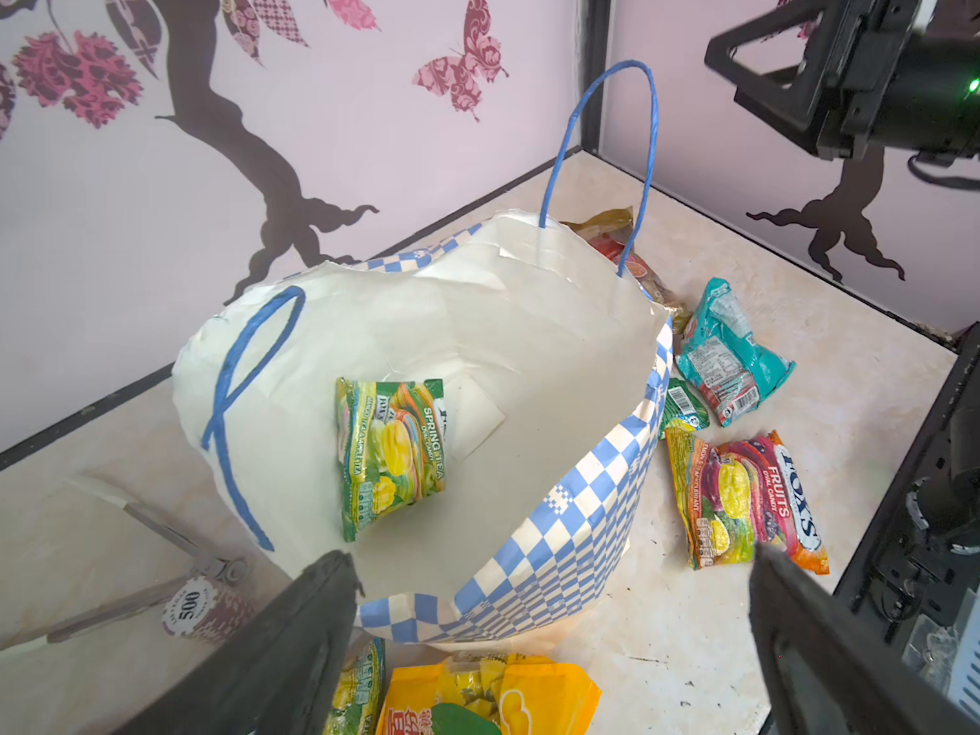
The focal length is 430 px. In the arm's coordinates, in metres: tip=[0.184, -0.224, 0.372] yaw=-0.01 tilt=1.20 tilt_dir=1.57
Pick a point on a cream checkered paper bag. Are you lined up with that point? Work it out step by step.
Cream checkered paper bag: pixel (507, 310)
Spot straight below the gripper: (553, 695)
Gap right in the picture ≈ -0.041 m
Gap up in the picture ≈ 0.279 m
Picture right, in the arm's axes = (cos(yaw), sin(yaw)) = (cos(-0.01), sin(-0.01)) = (1.000, -0.010)
Picture up, in the arm's axes = (-sin(yaw), cos(yaw)) = (0.010, 1.000)
Move = gap right · picture right + gap up · picture up = -0.041 · (1.000, -0.010) + 0.279 · (0.010, 1.000) = (-0.038, 0.279) m
New position = tip + move = (0.184, -0.224) + (-0.038, 0.279) = (0.146, 0.055) m
Length of the move = √((-0.038)² + 0.279²) = 0.282 m
Lined up (within 0.02 m)? 0.282 ≥ 0.02, so no
